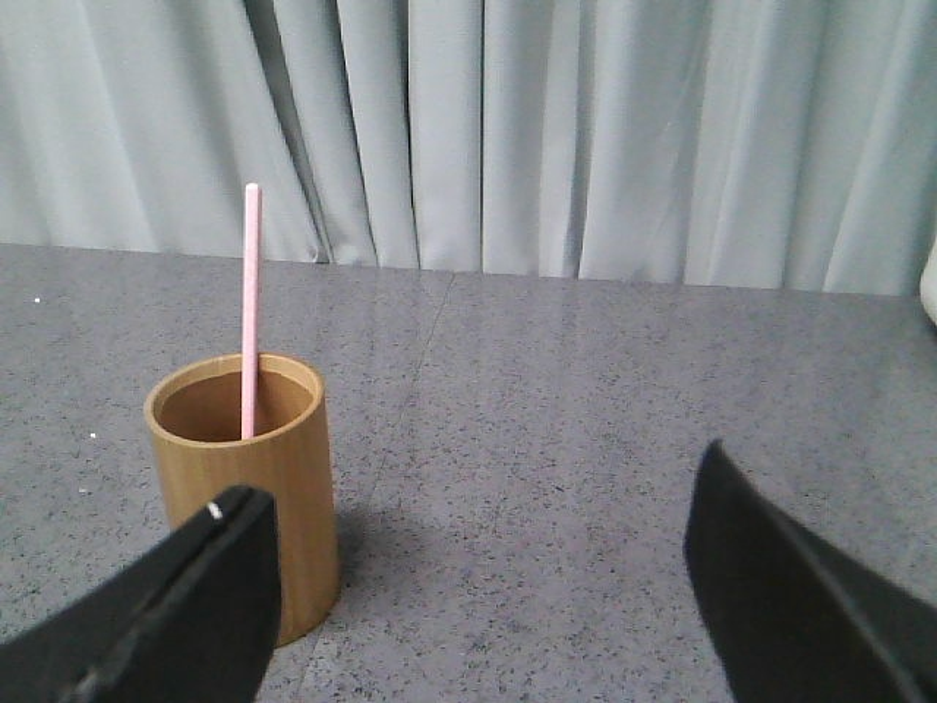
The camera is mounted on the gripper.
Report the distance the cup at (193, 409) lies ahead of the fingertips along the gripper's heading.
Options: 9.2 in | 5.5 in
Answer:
9.2 in
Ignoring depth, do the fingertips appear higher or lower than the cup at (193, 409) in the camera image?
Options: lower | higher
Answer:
lower
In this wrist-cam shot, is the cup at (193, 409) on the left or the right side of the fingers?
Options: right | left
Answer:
left
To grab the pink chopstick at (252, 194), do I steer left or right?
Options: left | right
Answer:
left
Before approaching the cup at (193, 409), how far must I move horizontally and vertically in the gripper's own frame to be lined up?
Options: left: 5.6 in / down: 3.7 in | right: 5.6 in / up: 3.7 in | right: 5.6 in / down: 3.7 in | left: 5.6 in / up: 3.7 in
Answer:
left: 5.6 in / down: 3.7 in
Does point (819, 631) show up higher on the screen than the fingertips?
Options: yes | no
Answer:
no
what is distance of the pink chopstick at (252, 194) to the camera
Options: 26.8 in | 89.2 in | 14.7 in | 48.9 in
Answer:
14.7 in
